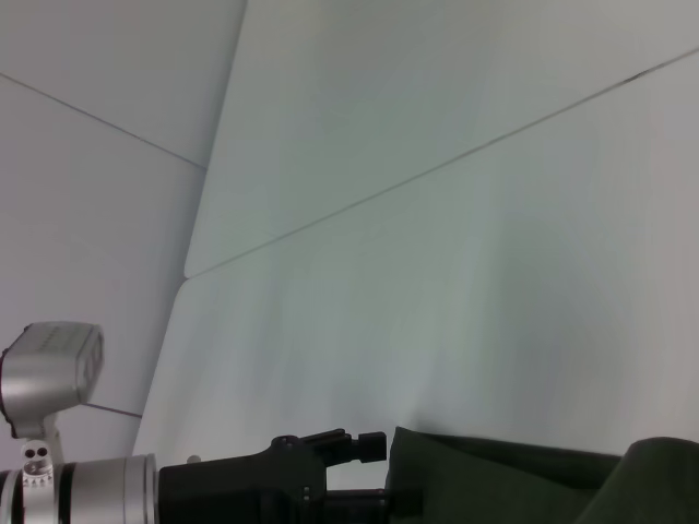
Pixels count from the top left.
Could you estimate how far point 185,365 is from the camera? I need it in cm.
Around 85.0 cm.
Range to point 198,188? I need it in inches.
That's 41.2 in.
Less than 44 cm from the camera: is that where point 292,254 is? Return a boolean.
false
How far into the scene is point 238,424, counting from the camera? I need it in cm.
The depth is 67.7 cm.
